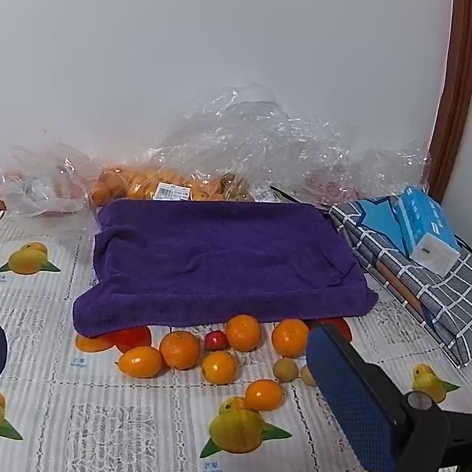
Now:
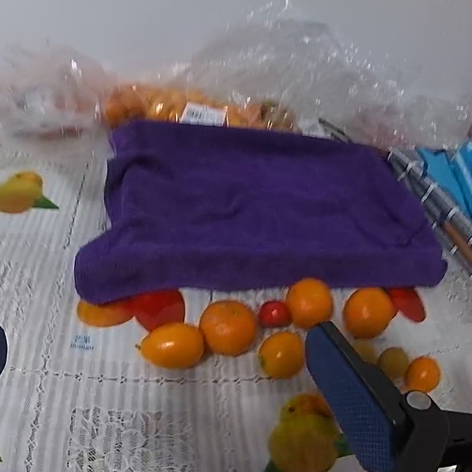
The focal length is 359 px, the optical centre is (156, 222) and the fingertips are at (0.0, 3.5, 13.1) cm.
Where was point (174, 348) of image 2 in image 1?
[140, 363]
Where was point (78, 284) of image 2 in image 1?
[75, 323]
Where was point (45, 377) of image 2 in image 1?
[53, 385]
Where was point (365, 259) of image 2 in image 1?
[294, 298]
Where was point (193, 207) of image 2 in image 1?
[160, 267]
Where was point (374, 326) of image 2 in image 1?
[292, 348]
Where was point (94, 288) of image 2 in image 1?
[86, 326]
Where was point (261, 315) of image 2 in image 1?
[205, 341]
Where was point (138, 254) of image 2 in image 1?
[116, 301]
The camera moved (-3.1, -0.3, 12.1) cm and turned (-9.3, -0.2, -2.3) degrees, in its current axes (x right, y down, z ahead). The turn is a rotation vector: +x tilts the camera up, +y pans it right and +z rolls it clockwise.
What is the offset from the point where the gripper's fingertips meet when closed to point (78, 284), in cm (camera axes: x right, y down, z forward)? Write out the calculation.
In image 1: (75, 323)
Lens distortion: too large to triangulate
Estimated depth ≈ 26.1 cm
Right of the camera ≈ -5.9 cm
Down from the camera ≈ 4.6 cm
Offset = (right, down, depth) - fingertips = (-5.9, 4.6, 26.1) - (0.0, 3.5, 13.1) = (-5.9, 1.1, 13.0) cm
If I closed now, would that point be between the fingertips? no
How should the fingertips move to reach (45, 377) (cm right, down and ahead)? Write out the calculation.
In image 1: (53, 385)
Lens distortion: too large to triangulate
Estimated depth ≈ 22.2 cm
Right of the camera ≈ -7.7 cm
Down from the camera ≈ 10.6 cm
Offset = (right, down, depth) - fingertips = (-7.7, 10.6, 22.2) - (0.0, 3.5, 13.1) = (-7.7, 7.1, 9.1) cm
If I closed now, would that point be between the fingertips? no
